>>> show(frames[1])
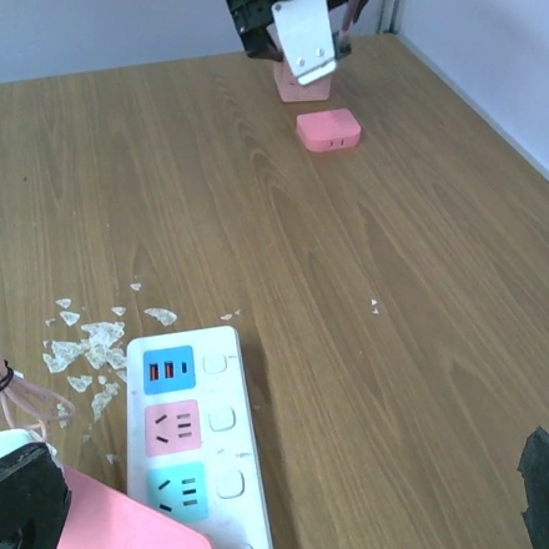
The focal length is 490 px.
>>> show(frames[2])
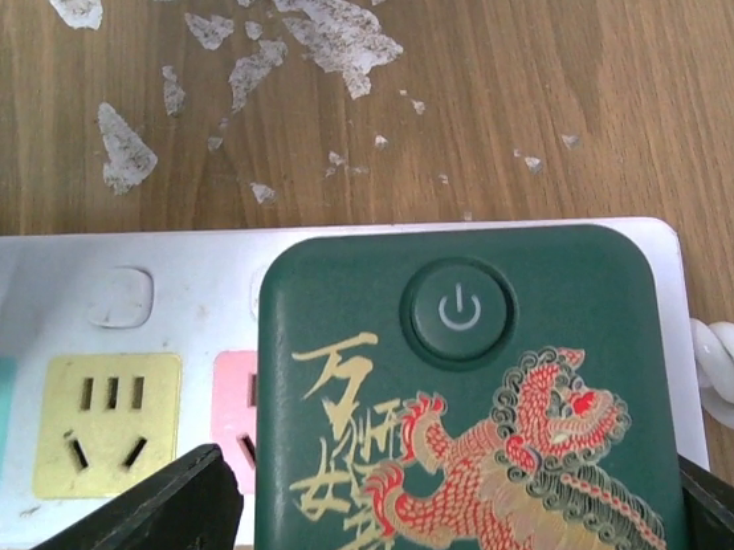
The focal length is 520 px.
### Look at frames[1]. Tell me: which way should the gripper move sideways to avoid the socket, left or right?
Right.

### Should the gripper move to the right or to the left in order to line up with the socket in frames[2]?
Left.

